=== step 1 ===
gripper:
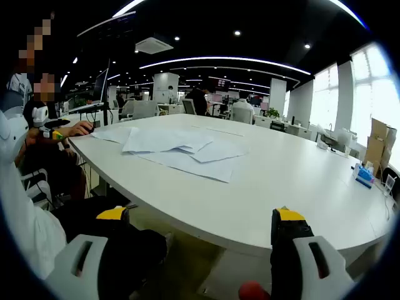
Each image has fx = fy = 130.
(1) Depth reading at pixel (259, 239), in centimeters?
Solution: 12.6
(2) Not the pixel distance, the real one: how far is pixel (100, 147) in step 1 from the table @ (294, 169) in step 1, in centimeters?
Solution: 61.4
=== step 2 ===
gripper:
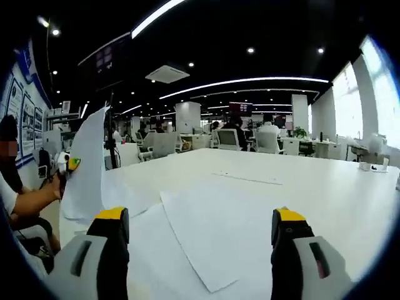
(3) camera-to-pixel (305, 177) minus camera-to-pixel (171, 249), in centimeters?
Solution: 23.9
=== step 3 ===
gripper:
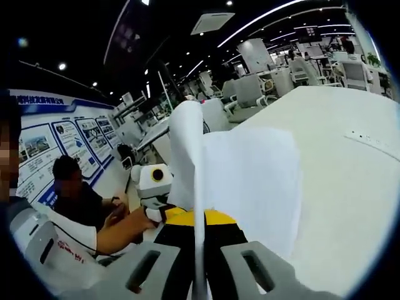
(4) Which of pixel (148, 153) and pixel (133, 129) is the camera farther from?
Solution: pixel (133, 129)
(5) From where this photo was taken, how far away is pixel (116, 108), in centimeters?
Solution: 393.8
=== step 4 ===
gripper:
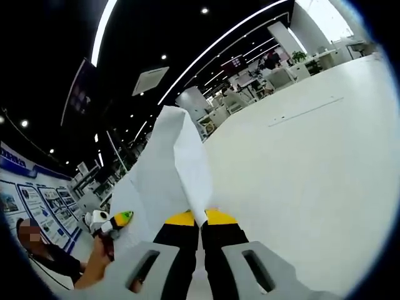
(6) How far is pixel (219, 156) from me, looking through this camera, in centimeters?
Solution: 45.5
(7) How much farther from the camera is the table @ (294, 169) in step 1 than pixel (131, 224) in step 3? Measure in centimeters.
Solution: 4.3
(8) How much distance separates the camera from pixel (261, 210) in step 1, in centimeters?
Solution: 17.6
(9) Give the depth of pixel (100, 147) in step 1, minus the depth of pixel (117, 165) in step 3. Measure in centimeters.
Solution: -239.0
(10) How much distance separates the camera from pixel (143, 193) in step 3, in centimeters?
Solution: 24.0
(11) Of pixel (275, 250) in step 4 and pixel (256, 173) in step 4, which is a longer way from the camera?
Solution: pixel (256, 173) in step 4
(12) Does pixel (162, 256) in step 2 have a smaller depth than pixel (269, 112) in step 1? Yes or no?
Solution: yes
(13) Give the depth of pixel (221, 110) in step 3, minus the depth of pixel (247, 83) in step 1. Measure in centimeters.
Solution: -274.8
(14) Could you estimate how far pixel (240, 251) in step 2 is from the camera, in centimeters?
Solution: 15.6
